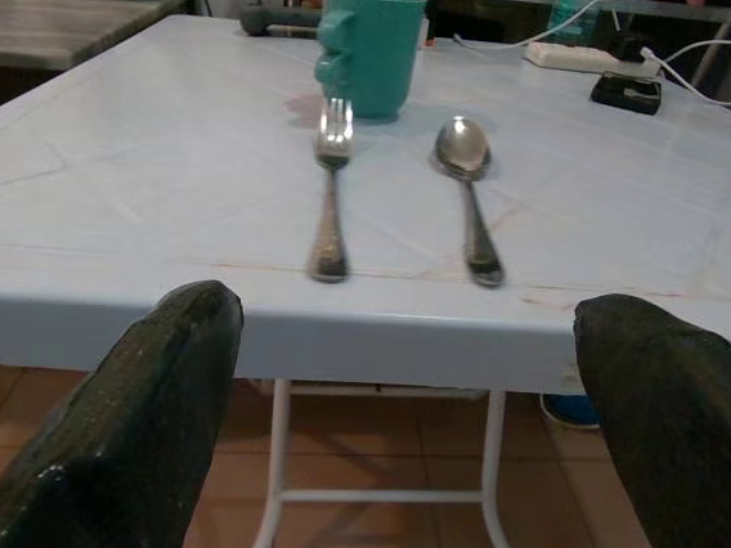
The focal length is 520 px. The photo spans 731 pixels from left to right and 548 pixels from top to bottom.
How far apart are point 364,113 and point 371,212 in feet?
0.53

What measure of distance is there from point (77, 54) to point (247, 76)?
19.3 centimetres

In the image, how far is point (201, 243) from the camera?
0.780 ft

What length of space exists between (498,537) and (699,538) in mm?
885

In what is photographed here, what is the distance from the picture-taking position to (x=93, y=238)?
0.23 meters

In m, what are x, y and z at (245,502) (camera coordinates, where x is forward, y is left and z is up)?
(0.894, 0.209, -0.398)

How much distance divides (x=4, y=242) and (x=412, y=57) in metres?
0.31

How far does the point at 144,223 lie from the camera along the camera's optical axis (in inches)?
9.78

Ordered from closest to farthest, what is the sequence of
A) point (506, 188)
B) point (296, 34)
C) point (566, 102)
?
point (506, 188), point (566, 102), point (296, 34)

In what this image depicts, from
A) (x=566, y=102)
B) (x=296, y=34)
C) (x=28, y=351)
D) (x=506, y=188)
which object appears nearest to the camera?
(x=28, y=351)

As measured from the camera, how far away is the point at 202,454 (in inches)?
3.11

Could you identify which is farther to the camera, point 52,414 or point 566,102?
point 566,102

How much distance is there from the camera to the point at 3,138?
31.3cm

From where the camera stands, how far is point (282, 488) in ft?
2.57

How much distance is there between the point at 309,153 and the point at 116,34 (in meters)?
0.44

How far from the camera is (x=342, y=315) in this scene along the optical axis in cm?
20.5

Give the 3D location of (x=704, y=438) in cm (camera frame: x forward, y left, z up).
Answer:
(6.6, -4.3, -2.1)

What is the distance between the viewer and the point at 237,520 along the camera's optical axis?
86.6 centimetres

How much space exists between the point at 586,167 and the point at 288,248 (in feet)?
0.78

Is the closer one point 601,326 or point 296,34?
point 601,326

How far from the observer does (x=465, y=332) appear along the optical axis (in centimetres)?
21.0

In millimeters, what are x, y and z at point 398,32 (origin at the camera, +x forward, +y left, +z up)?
(385, -24, 179)

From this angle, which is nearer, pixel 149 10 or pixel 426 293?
pixel 426 293
